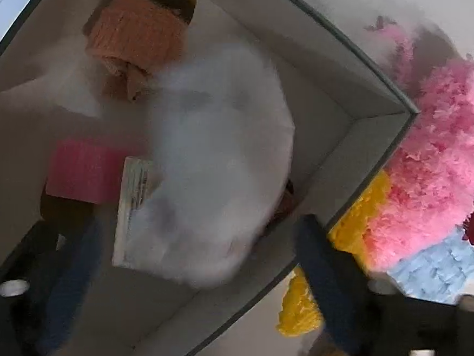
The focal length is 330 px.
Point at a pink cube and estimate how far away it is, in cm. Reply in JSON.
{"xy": [86, 172], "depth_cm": 23.5}
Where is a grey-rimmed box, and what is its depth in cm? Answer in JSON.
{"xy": [38, 91], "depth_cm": 24.1}
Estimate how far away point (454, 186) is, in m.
0.159
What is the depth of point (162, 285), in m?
0.252
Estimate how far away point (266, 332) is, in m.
0.243
